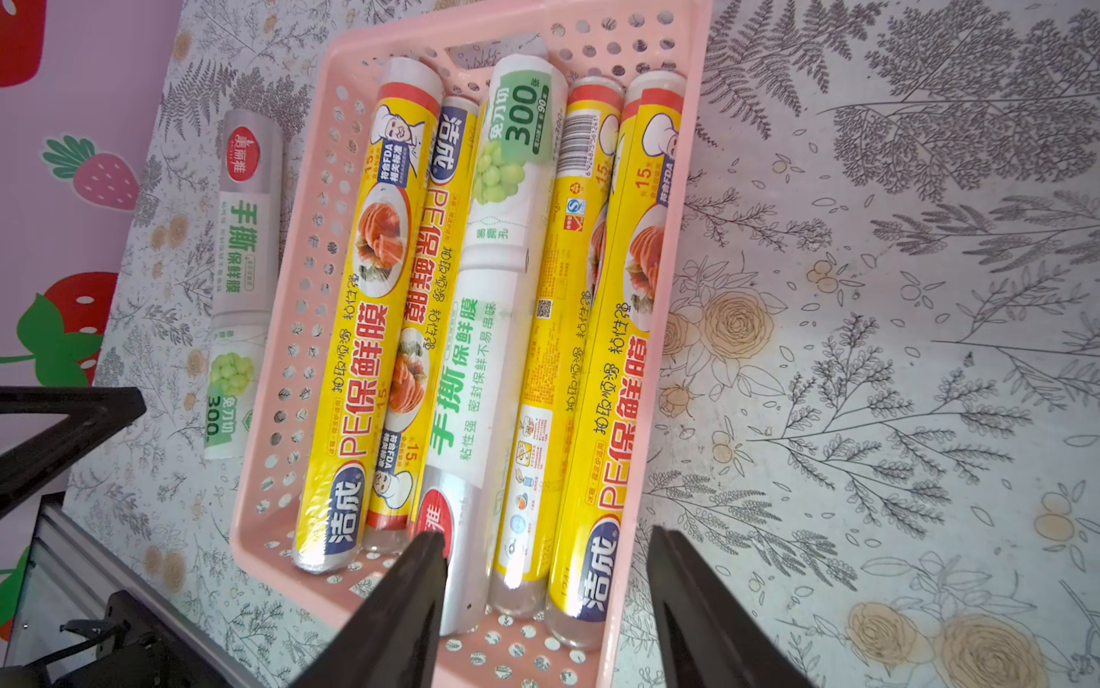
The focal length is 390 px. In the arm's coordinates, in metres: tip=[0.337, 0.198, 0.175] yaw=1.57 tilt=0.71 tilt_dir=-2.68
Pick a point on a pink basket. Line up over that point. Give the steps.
Pink basket: pixel (620, 39)
Spot straight below the gripper: (627, 475)
Error right in the image ≈ 0.007 m
Error up in the image ≈ 0.225 m
Image right, in the arm's axes = (cos(yaw), sin(yaw)) = (cos(1.57), sin(1.57)) = (0.001, 1.000)
Image up, in the arm's axes = (-sin(yaw), cos(yaw)) = (-1.000, 0.001)
Move = error right × image right + error up × image up = 0.007 × (0.001, 1.000) + 0.225 × (-1.000, 0.001) = (-0.225, 0.007) m
Goal = tip + move = (0.337, 0.198) + (-0.225, 0.007) = (0.112, 0.205) m
Length of the move = √((-0.225)² + 0.007²) = 0.225 m
Already lined up (within 0.02 m)? 0.225 ≥ 0.02, so no
